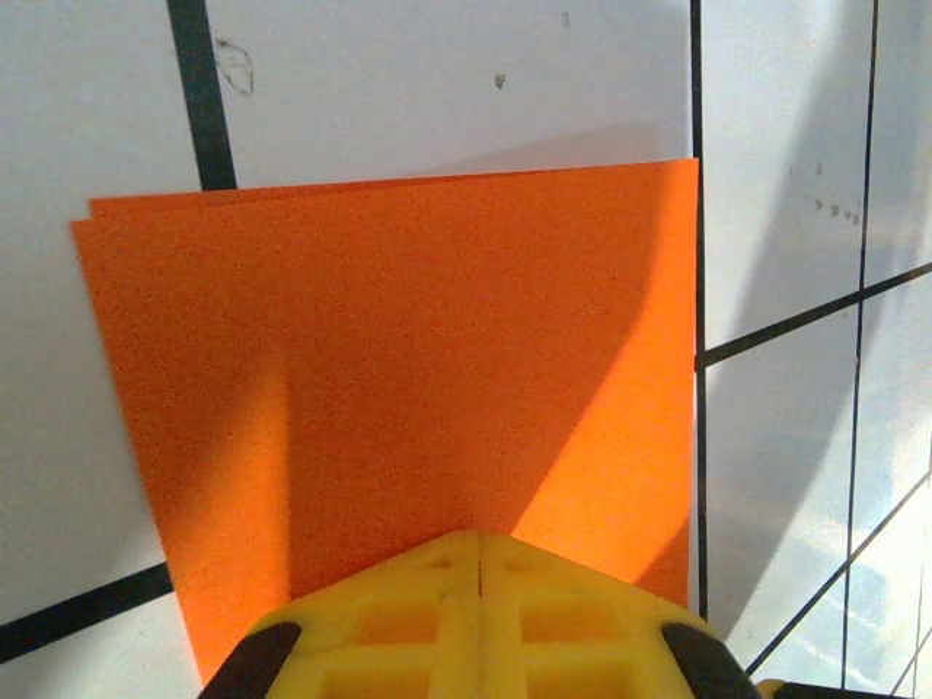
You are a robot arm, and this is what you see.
Operator: How far apart are the jaw tips and the thin bright orange paper sheet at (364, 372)? In cm, please.
Robot: 3.9 cm.
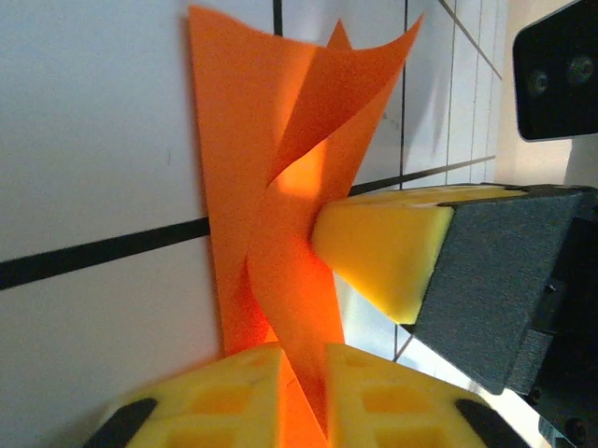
Operator: How far apart are the jaw tips and the layered orange paper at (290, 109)? In cm, please.
Robot: 6.6 cm.
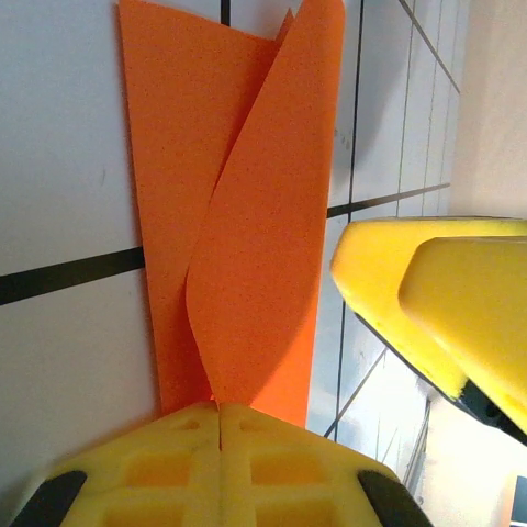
Operator: How far apart are the jaw tips and the layered orange paper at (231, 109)? In cm, please.
Robot: 6.8 cm.
